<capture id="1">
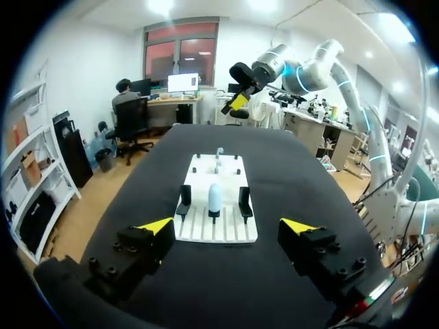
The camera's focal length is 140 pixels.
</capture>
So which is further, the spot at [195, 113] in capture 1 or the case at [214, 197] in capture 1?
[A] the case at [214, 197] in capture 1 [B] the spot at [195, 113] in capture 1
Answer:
B
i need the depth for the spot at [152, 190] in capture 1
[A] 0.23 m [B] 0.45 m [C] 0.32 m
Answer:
C
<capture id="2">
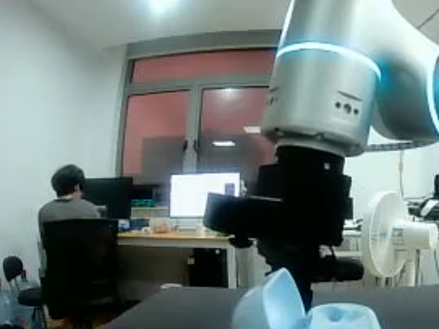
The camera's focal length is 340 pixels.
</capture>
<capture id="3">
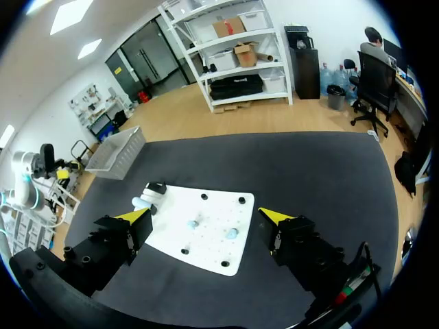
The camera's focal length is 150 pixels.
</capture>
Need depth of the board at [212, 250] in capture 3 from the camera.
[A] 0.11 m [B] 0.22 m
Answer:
B
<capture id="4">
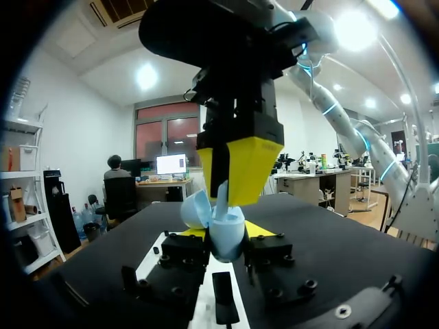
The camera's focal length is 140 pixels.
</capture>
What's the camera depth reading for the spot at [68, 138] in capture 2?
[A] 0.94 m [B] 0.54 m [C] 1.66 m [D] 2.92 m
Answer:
D
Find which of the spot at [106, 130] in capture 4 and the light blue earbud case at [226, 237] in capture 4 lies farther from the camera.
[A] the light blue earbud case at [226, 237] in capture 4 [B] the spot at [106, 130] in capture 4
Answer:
B
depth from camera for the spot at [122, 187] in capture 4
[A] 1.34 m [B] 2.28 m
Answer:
A
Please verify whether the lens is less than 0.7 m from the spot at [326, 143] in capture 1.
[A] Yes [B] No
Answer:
B
